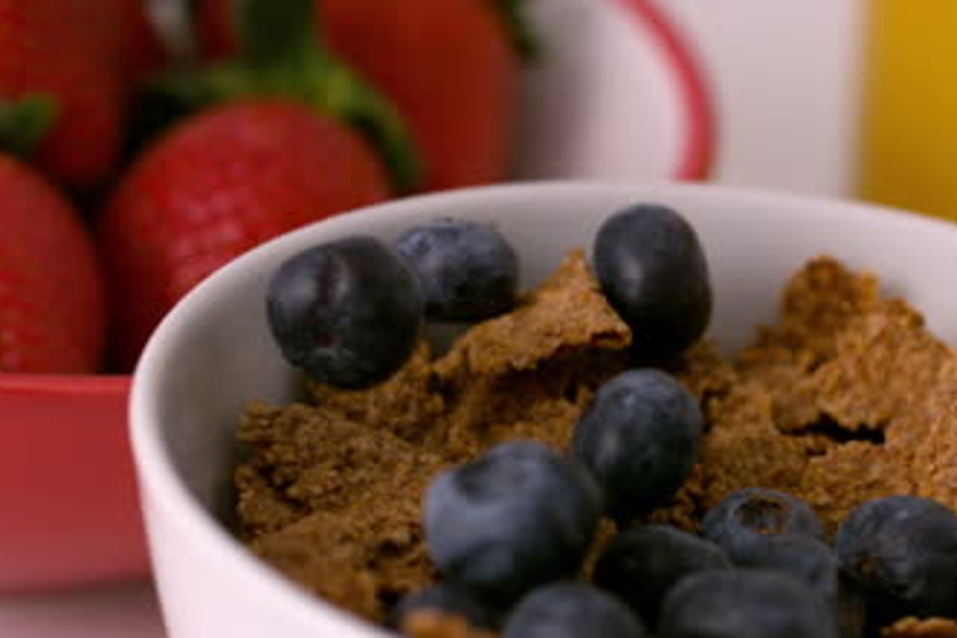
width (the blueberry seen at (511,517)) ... 0.014 meters
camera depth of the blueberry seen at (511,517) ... 0.205 meters
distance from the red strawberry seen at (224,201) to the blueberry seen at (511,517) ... 0.108 meters
